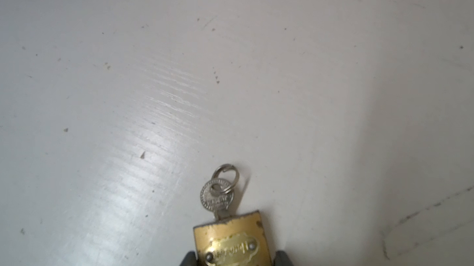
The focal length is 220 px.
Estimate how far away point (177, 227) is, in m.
0.104
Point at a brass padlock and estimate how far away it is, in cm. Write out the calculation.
Position in the image: (232, 247)
Edges: (198, 261), (267, 246)
Size in pixels = √((267 - 198)² + (261 - 246)²) = 71 px
Physical size ≈ 2.9 cm
Distance = focal length · physical size / size in pixels = 220 · 2.9 / 71 = 9.0 cm
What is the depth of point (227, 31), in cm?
13.0
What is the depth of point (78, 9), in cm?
13.7
